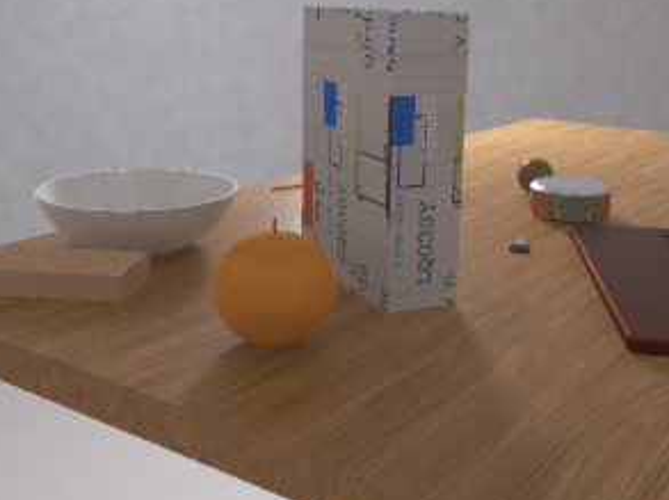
the box seen at (60, 275) camera depth	27 in
the can seen at (569, 199) ↔ the box seen at (60, 275) distance	20 in
depth to the can seen at (569, 199)	36 in
camera-to-bowl seen at (138, 192) distance	35 in
